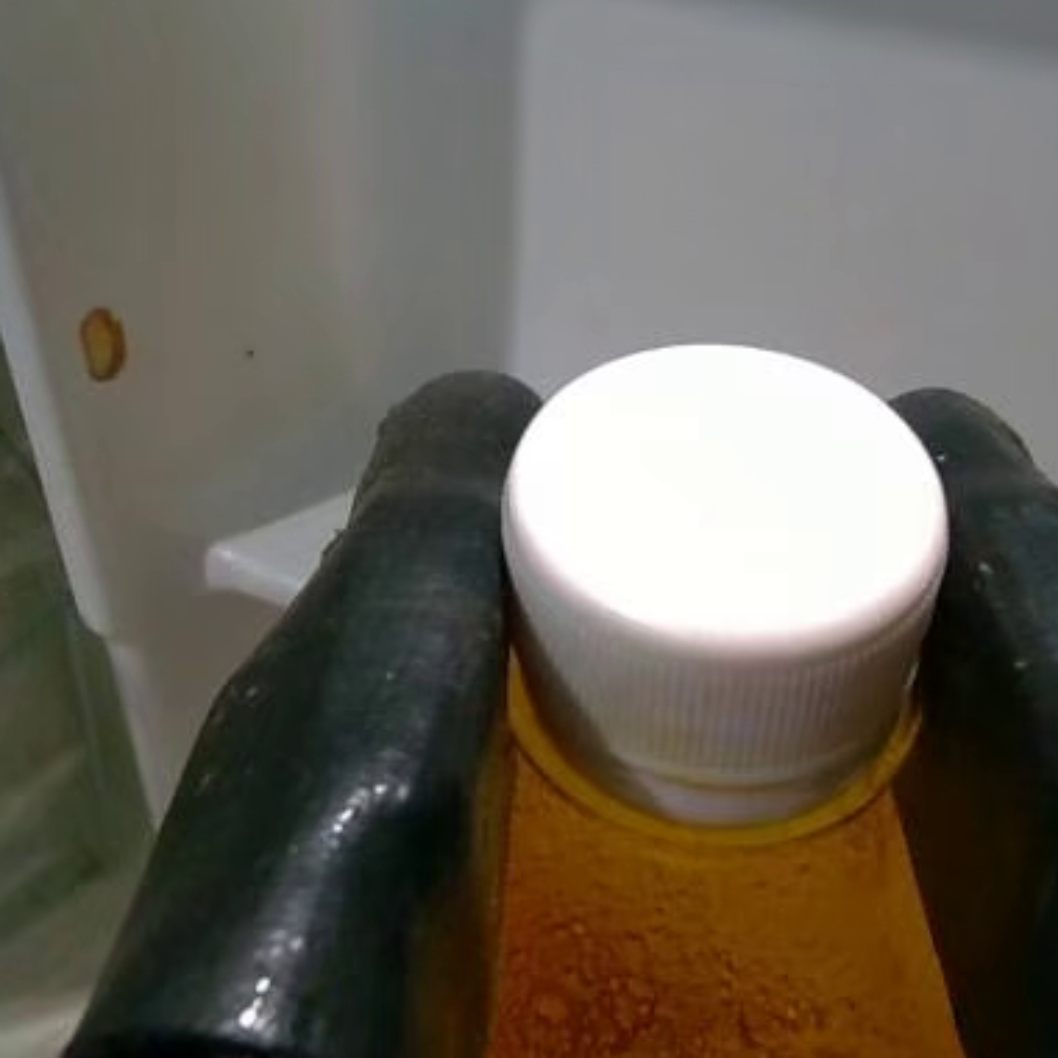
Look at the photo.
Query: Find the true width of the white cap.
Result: 26 millimeters
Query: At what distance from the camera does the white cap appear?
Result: 68 millimeters
